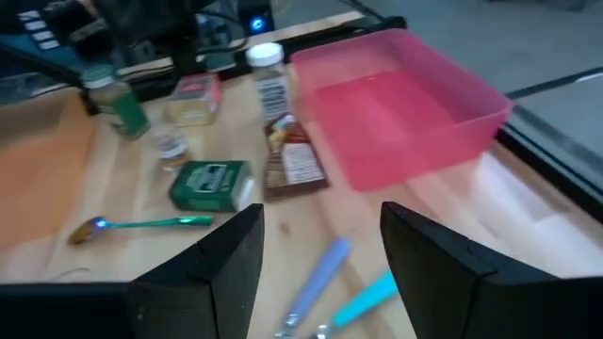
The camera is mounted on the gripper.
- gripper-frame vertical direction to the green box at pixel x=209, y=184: down
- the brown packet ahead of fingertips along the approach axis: 278mm
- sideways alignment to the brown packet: left by 22mm
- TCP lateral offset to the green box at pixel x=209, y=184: left by 116mm
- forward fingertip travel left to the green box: 229mm
